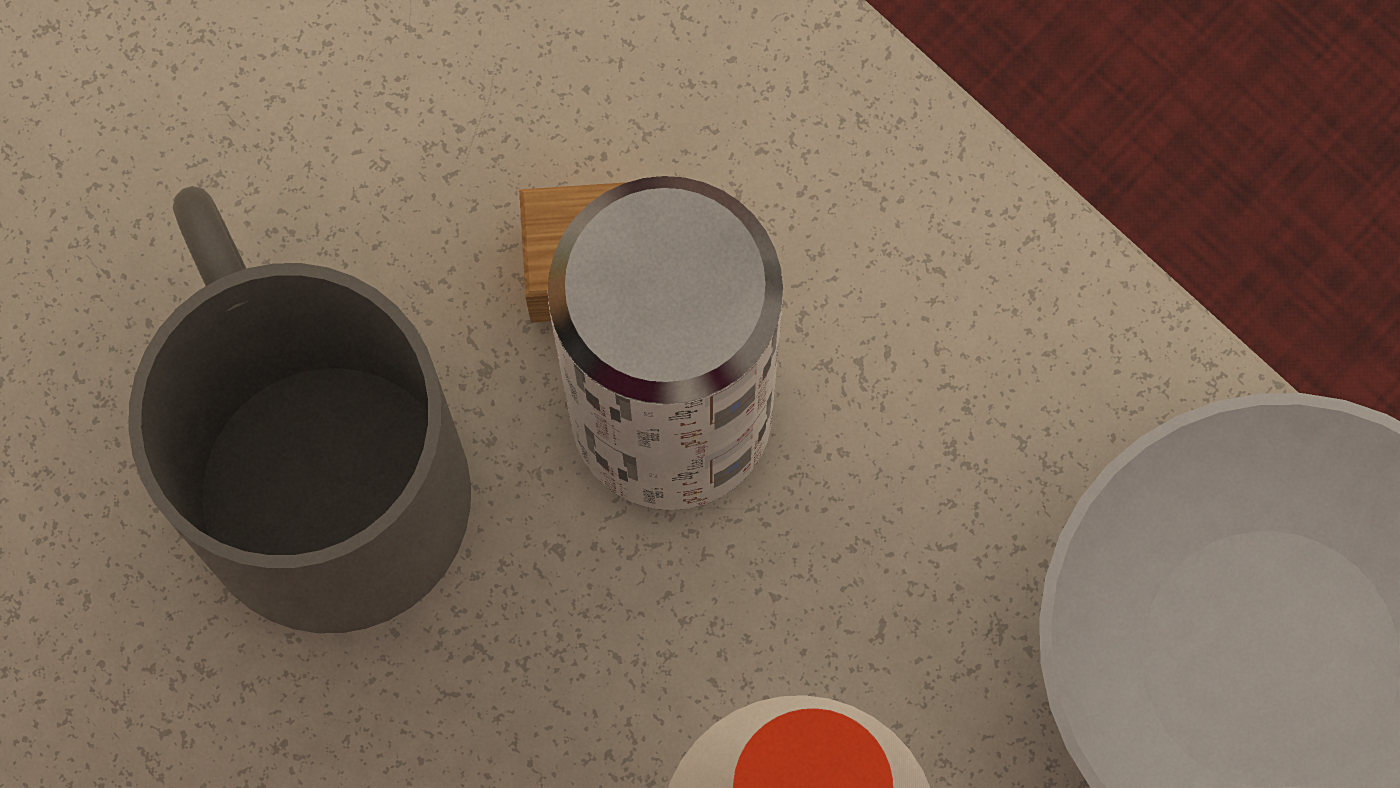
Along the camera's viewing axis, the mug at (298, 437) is 85.7 centimeters out.
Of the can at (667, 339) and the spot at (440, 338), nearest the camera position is the can at (667, 339).
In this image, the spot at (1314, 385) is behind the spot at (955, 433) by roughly 69.9 centimeters.
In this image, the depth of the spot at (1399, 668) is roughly 84.2 centimeters.
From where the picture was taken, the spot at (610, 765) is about 84.1 centimeters away.
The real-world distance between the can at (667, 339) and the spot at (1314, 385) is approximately 88.4 centimeters.
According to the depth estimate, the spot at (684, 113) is 88.0 centimeters from the camera.
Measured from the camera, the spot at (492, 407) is 86.2 centimeters away.
